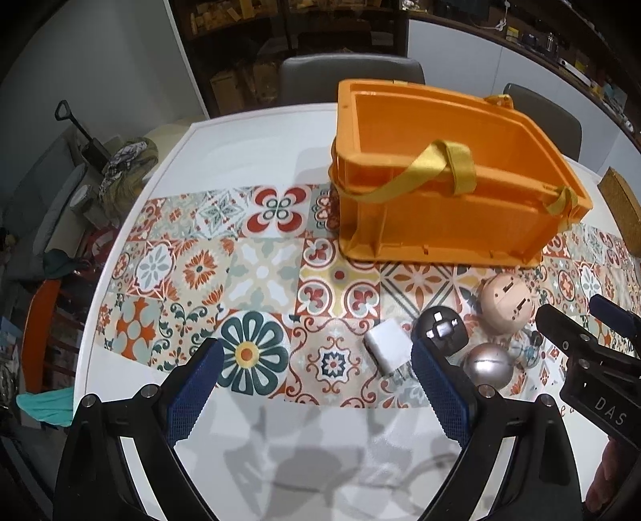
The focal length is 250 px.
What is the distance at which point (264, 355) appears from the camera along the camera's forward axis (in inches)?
9.61

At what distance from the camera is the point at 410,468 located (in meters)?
0.175

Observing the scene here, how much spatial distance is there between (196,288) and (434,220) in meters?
0.285

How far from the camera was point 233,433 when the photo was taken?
0.678 feet

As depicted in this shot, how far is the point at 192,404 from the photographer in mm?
75

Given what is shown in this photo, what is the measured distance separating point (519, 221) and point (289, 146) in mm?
385

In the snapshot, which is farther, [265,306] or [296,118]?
[296,118]

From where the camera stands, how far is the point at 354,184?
17.9 centimetres

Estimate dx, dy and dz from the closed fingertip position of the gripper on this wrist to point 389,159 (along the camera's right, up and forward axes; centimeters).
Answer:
(5.0, 11.4, 2.4)

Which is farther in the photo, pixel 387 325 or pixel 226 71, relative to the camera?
pixel 226 71

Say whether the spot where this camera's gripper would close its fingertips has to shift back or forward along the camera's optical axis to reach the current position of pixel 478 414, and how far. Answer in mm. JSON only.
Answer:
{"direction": "back", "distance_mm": 73}

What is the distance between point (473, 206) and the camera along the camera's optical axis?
18.0 cm

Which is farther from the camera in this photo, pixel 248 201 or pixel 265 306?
pixel 248 201

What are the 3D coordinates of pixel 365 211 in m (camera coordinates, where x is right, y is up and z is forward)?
(0.044, 0.056, 0.221)

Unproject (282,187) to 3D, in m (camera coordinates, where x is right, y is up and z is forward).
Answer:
(-0.054, 0.129, 0.355)

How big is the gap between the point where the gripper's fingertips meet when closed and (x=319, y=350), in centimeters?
12.0

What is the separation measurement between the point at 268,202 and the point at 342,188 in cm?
16.8

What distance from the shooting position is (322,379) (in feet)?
0.749

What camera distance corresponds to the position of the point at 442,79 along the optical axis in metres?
0.619

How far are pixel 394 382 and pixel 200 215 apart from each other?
1.150ft

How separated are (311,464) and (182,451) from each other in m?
0.150

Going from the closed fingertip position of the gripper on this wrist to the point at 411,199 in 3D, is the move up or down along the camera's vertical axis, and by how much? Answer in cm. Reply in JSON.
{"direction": "up", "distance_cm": 9.4}

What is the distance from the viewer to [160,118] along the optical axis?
1104 mm

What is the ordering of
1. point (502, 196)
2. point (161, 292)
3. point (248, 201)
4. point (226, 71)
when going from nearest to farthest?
point (502, 196) < point (161, 292) < point (248, 201) < point (226, 71)

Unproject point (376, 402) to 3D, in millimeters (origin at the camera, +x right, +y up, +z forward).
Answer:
(57, -126, 213)

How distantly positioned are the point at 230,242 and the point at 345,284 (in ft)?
0.532

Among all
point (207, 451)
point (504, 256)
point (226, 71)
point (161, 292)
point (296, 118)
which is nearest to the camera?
point (207, 451)
